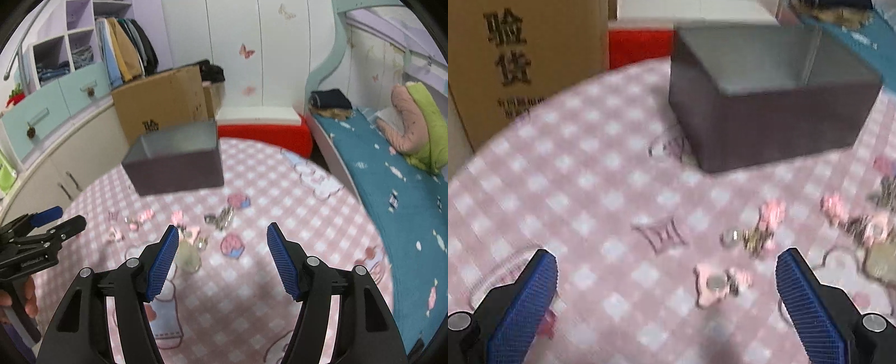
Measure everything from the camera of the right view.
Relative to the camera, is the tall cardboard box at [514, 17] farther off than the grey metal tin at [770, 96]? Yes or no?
Yes.
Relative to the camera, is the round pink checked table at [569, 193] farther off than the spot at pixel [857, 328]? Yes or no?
Yes.
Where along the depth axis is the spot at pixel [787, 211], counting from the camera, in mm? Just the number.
215
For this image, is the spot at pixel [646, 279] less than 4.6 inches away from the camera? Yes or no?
No.
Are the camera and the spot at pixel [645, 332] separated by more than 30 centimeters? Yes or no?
No.
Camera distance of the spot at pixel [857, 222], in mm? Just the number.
209
